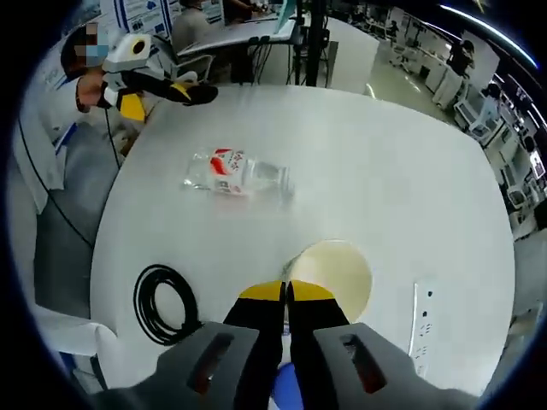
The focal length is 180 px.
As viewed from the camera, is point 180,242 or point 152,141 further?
point 152,141

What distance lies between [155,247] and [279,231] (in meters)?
0.189

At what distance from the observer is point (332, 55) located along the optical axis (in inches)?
51.27

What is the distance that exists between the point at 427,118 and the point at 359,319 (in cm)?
58.4

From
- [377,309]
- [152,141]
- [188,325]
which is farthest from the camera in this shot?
[152,141]

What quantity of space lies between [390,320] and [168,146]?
0.483m

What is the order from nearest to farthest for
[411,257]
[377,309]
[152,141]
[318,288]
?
[318,288] < [377,309] < [411,257] < [152,141]

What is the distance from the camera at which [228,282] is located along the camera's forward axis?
0.652 ft

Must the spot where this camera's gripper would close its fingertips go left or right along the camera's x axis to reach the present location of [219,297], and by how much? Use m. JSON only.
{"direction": "left", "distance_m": 0.090}

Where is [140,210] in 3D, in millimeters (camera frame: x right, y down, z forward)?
(-243, 19, 238)

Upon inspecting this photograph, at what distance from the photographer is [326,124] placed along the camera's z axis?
0.328 metres

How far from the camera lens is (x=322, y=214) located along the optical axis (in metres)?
0.242

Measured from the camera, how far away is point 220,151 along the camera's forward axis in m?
0.221

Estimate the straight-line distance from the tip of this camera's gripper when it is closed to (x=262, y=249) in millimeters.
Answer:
99

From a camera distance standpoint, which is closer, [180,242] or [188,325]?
[188,325]

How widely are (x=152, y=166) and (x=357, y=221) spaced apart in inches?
14.69

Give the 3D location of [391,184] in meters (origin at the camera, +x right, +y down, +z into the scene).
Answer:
(0.186, -0.025, 0.267)

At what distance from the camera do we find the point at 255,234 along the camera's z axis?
0.228m

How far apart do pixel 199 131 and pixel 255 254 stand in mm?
264

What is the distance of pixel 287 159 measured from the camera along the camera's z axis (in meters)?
0.284

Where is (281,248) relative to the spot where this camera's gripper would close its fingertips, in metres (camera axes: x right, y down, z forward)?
(-0.013, 0.007, 0.093)

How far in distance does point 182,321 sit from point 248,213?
18.0cm

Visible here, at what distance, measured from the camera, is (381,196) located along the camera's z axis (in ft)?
0.842

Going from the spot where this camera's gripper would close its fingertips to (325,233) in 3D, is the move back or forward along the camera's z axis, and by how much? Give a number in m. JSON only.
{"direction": "forward", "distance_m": 0.102}

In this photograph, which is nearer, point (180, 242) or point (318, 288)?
point (318, 288)

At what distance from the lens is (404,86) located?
207.7 cm

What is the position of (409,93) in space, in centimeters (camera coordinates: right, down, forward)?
(203.9, -170.2, 197.9)
